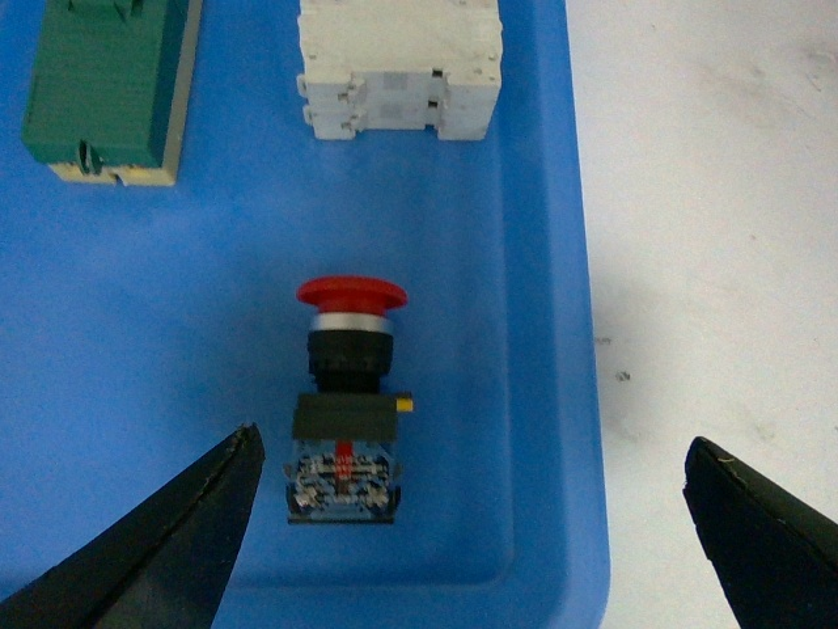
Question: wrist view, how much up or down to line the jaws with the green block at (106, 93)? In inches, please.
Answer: Up 1.9 inches

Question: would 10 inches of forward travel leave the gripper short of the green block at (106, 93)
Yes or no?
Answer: No

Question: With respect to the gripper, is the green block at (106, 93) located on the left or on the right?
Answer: Left

